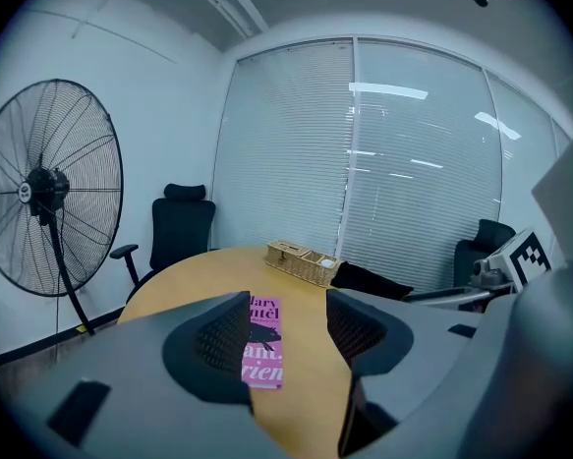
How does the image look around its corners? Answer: Dark, with fisheye-style vignetting
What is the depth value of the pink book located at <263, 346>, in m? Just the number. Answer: 0.252
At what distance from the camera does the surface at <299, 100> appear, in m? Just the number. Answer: 0.779
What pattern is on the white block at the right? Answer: Black and white squares
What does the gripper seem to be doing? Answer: Reaching for a book on the table
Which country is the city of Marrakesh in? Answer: Morocco
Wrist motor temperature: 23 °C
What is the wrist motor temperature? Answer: The wrist motor temperature is 23 °C.
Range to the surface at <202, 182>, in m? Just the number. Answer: 1.117
